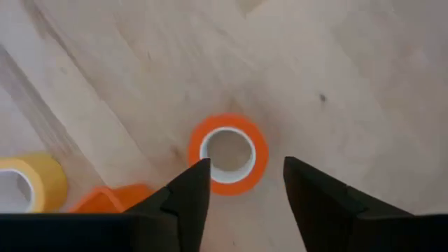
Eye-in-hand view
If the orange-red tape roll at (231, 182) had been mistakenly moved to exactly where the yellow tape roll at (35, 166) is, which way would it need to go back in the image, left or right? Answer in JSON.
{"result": "right"}
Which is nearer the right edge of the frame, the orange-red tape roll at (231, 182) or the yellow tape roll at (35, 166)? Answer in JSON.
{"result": "the orange-red tape roll"}
